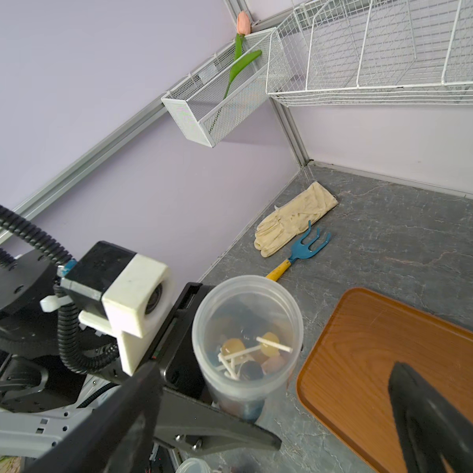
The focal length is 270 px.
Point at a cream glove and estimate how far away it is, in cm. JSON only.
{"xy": [314, 201], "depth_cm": 73.5}
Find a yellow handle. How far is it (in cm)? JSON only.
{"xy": [280, 270], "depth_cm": 62.9}
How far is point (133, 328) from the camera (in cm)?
13.9
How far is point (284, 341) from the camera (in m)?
0.141
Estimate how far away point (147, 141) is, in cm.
62.6
